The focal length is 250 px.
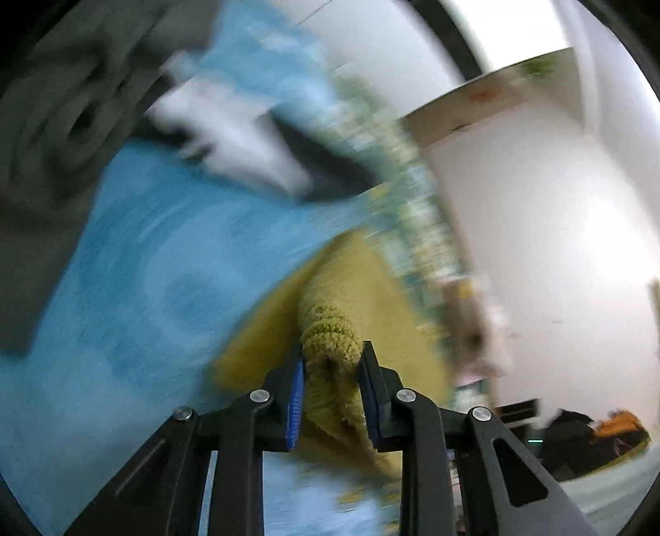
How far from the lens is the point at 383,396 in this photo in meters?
0.078

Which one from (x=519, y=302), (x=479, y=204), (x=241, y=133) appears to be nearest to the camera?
(x=241, y=133)

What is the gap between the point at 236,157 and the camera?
0.209m

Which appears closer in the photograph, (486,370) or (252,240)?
(252,240)

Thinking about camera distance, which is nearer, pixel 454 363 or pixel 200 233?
pixel 200 233

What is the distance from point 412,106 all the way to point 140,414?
2.146m

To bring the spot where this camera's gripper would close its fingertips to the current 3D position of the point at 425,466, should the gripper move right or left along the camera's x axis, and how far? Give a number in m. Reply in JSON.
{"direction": "right", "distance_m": 0.024}

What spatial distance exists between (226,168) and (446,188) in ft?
8.938

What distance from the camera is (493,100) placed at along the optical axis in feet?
6.651

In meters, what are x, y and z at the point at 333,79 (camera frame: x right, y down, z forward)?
(0.018, -0.692, 0.656)

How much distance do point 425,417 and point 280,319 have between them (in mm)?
147

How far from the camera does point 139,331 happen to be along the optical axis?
12.5 centimetres

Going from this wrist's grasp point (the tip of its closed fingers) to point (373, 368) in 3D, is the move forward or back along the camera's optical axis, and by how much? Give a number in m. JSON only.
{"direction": "back", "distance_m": 0.038}

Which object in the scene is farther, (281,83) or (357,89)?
(357,89)

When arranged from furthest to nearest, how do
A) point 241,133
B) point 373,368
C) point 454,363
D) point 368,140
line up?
point 368,140 → point 454,363 → point 241,133 → point 373,368

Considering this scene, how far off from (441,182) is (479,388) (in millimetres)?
2427

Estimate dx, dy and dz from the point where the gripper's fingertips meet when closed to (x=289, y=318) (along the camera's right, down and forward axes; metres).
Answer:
(-0.030, -0.005, 0.068)

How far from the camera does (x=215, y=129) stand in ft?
0.609

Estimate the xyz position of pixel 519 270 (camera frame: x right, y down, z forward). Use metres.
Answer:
(1.630, -0.098, 1.682)

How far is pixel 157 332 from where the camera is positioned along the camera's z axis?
5.31 inches

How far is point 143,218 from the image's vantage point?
147mm

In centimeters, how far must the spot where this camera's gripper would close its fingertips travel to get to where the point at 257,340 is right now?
6.8

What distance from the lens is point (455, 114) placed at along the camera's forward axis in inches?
94.92

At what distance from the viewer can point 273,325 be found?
0.188m

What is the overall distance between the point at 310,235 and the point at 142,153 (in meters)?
0.203

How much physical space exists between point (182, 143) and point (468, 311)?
561 mm

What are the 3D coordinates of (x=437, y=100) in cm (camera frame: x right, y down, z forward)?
(155.0, -256.5, 261.2)
